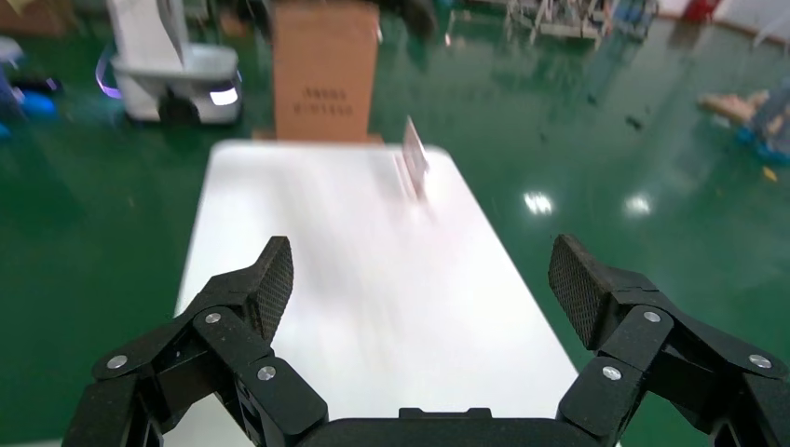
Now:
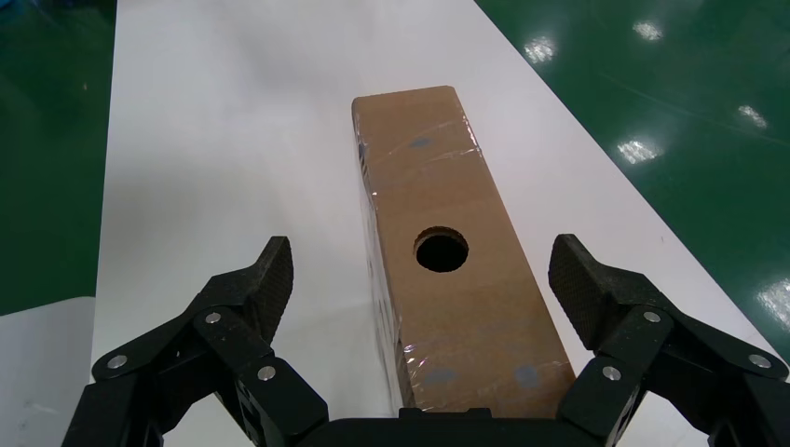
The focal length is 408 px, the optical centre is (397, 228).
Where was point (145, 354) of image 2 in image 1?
on the gripper
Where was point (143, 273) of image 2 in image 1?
out of view
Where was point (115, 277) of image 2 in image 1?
out of view
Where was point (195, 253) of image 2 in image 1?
out of view
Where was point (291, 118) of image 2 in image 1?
[334, 331]
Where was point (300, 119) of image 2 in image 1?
[342, 333]
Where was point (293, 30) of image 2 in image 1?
[344, 240]
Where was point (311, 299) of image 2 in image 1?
out of view
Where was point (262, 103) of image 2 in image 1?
[311, 311]
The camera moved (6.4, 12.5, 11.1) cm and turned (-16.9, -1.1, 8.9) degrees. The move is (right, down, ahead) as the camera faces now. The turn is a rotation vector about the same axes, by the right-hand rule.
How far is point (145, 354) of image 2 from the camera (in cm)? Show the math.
Same point in image 1: it moves with the camera, so can't triangulate
Depth ~ 8.9 cm
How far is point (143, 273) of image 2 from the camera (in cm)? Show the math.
Same point in image 1: out of view, so can't triangulate
Depth ~ 40.9 cm
